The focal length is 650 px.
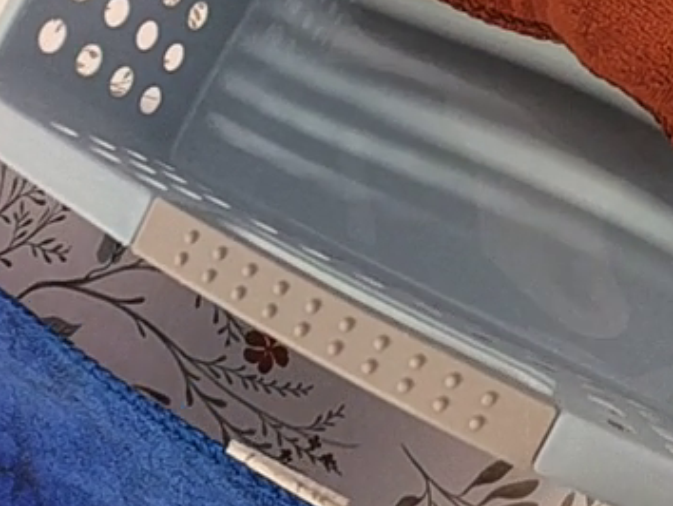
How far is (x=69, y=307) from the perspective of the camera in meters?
0.219

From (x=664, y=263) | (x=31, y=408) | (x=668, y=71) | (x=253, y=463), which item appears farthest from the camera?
(x=31, y=408)

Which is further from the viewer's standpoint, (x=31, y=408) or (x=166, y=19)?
(x=31, y=408)

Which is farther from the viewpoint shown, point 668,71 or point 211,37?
point 211,37

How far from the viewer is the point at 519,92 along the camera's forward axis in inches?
7.12

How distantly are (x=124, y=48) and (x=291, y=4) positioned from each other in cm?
6.1

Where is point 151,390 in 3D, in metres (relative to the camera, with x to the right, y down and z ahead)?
(-0.062, 0.045, 0.206)

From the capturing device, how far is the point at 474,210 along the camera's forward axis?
0.182m

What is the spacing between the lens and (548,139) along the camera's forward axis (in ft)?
0.583

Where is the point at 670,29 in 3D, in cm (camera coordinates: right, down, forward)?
(7.0, -4.8, 12.0)

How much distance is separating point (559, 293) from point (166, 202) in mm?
112

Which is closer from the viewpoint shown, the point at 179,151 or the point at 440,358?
the point at 440,358

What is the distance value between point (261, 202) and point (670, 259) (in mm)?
122

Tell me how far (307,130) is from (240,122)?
23mm

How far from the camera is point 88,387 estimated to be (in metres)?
0.211

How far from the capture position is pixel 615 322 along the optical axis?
0.168 meters

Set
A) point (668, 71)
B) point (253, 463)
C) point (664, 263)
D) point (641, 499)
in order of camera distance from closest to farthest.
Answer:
point (641, 499), point (668, 71), point (664, 263), point (253, 463)

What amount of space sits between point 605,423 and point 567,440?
0.040 ft

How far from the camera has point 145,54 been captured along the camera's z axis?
0.175 metres

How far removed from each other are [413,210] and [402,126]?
2.5 centimetres

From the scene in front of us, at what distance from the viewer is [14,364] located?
22.2cm

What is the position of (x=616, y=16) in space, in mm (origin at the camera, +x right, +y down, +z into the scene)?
(60, -52, 125)

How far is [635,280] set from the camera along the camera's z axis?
0.167 metres
